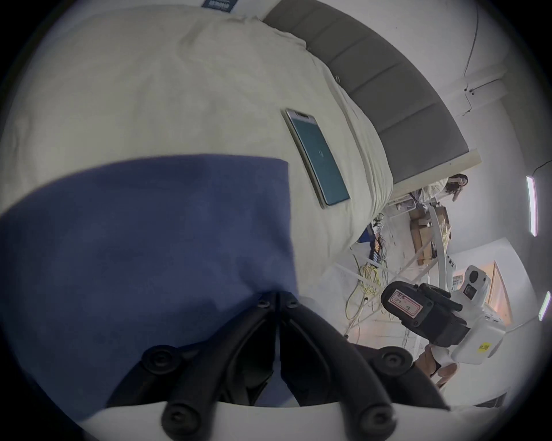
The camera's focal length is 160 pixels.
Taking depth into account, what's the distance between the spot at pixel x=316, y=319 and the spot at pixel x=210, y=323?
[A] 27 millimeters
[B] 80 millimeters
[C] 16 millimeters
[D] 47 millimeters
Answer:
B
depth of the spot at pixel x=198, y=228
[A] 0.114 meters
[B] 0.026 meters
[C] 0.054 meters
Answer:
A
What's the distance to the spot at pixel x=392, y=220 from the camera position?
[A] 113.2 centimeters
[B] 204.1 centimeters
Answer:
B
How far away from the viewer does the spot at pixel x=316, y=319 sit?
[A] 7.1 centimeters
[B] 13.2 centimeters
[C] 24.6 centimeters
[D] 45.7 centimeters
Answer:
A
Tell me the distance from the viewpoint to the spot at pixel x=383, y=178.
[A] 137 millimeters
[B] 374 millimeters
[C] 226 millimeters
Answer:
B
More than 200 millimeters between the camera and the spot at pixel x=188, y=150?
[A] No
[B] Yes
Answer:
A
